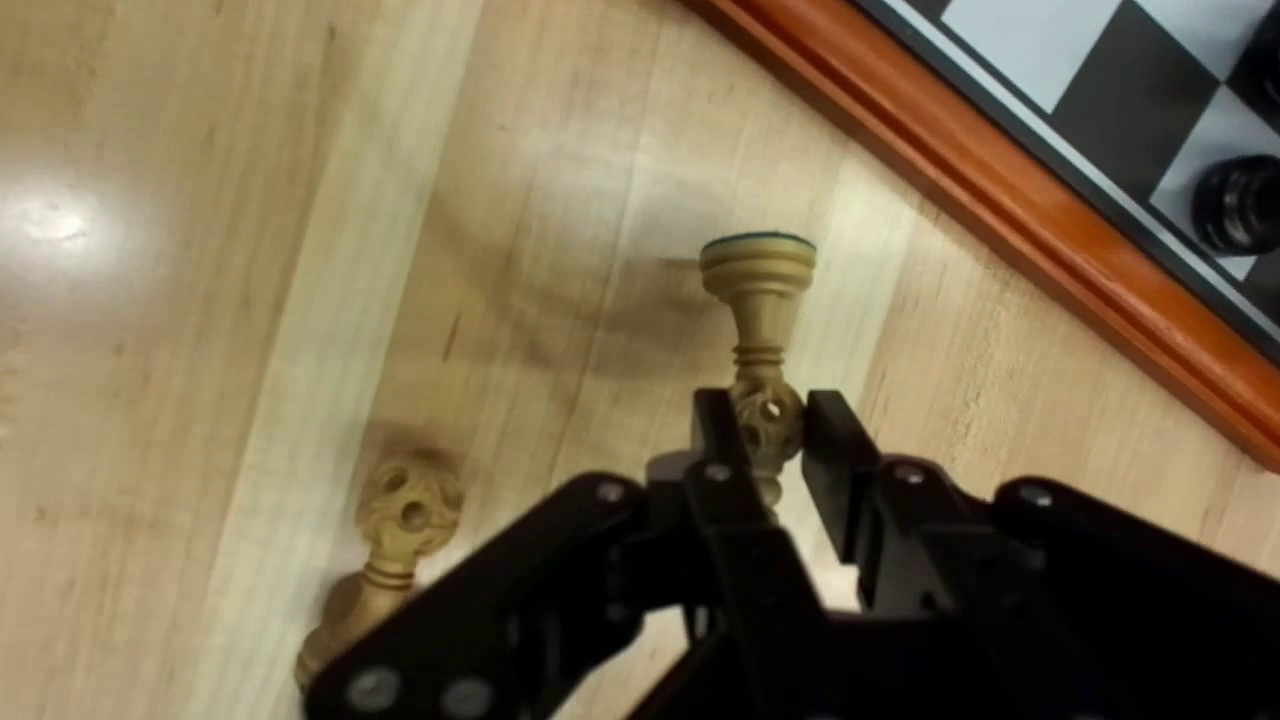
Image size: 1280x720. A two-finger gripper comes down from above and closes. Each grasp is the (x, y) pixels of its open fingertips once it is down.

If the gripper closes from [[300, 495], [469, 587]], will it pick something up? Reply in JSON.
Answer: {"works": true}

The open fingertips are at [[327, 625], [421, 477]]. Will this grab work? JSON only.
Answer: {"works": false, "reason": "too_narrow"}

